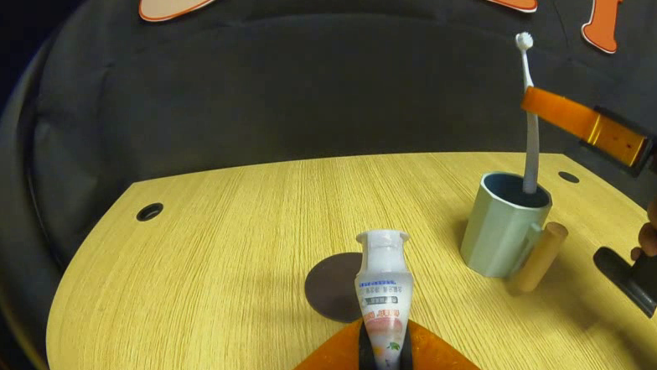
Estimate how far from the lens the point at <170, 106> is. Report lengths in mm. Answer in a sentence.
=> The z-distance from the camera to the point at <170, 106> is 442 millimetres.
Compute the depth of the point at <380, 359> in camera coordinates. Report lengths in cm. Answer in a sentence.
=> The depth of the point at <380, 359> is 9.2 centimetres.
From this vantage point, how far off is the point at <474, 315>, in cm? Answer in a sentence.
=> The depth of the point at <474, 315> is 18.5 centimetres.
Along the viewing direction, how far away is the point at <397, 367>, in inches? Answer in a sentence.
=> The point at <397, 367> has a depth from the camera of 3.4 inches.
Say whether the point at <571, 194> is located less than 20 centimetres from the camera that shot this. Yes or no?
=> no
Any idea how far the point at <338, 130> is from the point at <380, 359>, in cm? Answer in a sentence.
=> The vector from the point at <338, 130> to the point at <380, 359> has a length of 44.3 centimetres.
